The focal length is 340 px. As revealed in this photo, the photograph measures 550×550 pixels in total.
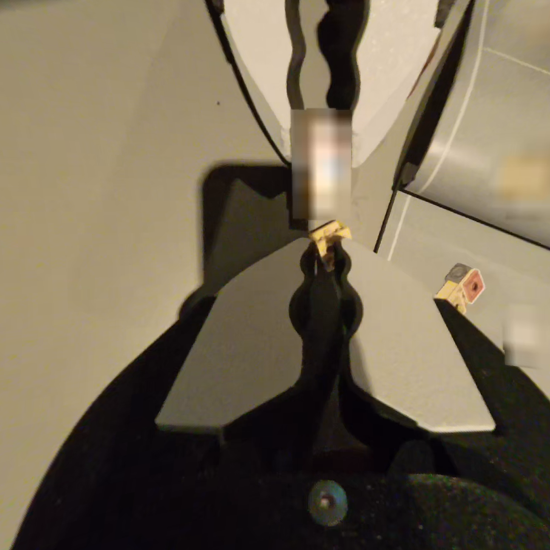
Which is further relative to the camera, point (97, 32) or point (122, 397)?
point (97, 32)

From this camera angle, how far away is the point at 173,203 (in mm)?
158

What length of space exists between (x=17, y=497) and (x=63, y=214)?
0.367 ft

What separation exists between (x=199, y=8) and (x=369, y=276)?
0.151 meters

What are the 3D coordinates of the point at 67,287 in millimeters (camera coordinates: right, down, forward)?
(-83, 5, 156)

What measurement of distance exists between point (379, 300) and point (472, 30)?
0.450 ft

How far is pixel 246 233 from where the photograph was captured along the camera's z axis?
6.22 inches

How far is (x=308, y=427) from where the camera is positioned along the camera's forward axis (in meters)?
0.153

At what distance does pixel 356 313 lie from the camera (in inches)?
3.61

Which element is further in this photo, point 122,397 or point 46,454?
point 46,454

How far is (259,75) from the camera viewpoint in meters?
0.123

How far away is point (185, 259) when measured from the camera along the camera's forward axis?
0.516ft

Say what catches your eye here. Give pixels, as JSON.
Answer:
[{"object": "tiny yellow brick", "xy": [330, 233]}]

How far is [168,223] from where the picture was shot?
0.158 m

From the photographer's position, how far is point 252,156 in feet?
0.523

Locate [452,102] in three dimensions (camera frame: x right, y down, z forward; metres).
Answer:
(0.070, -0.068, 0.124)

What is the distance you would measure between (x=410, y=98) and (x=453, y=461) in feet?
0.540
